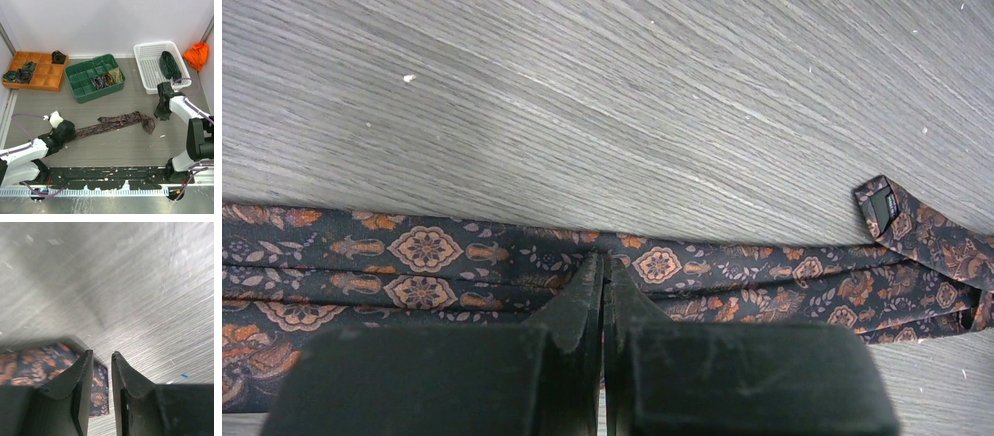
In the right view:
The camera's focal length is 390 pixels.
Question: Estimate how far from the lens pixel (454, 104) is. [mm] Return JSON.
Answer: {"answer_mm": 125}

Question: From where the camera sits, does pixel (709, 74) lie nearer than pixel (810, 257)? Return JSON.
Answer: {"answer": true}

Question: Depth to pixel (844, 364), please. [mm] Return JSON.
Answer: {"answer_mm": 32}

